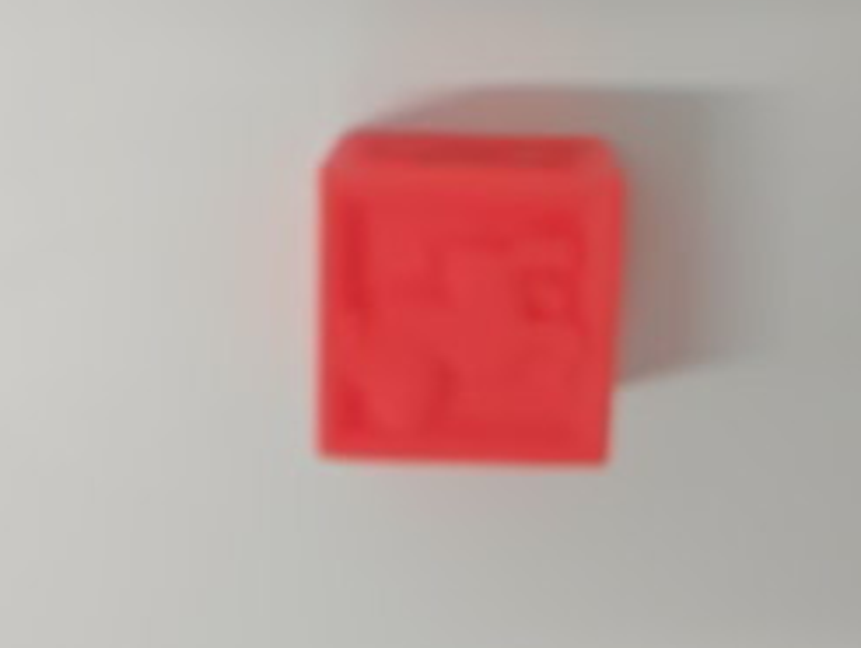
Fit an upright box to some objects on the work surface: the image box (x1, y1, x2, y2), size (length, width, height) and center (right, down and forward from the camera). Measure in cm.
red cube block: [318, 133, 626, 462]; [5.5, 5.3, 5.1]; [0.8, -0.8, 34.3] cm

